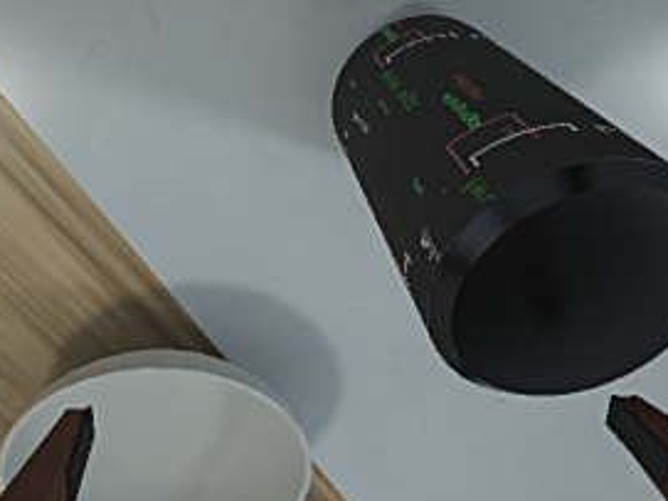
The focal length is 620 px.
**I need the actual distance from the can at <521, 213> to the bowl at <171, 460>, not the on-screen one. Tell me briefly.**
About 0.267 meters apart.

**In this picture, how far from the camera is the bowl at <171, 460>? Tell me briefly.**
Roughly 0.334 meters.

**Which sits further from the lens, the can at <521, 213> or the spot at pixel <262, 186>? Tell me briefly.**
That would be the spot at pixel <262, 186>.

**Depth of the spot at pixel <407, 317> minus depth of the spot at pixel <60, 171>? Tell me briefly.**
Estimated 0.079 meters.

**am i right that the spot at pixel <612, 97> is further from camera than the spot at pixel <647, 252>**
Yes

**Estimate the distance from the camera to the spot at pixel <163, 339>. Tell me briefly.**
Close to 0.291 meters.

